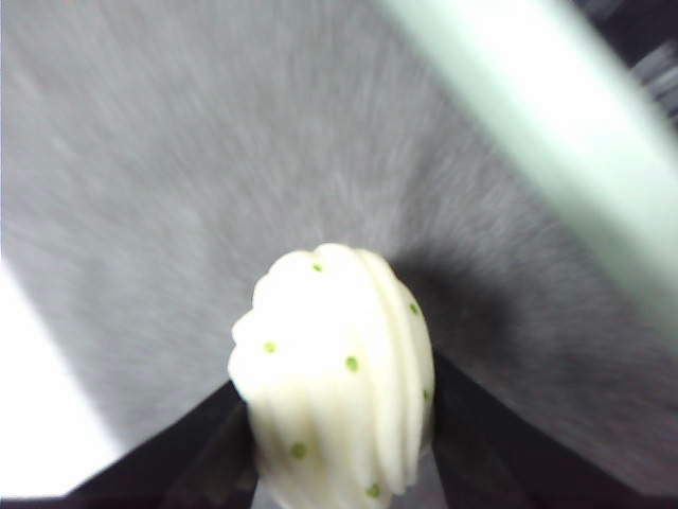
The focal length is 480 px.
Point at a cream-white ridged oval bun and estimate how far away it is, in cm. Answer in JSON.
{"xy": [331, 363], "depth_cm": 8.7}
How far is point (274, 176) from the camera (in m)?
0.16
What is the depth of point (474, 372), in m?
0.14
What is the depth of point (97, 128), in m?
0.17
